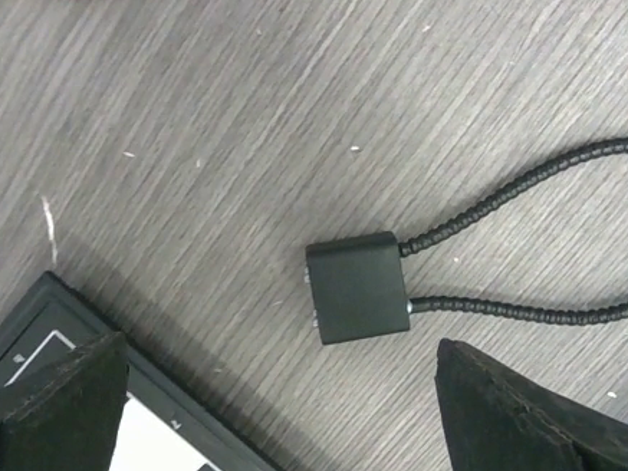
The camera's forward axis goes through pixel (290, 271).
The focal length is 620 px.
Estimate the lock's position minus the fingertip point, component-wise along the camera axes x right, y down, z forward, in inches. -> (1.0, -0.5, 2.2)
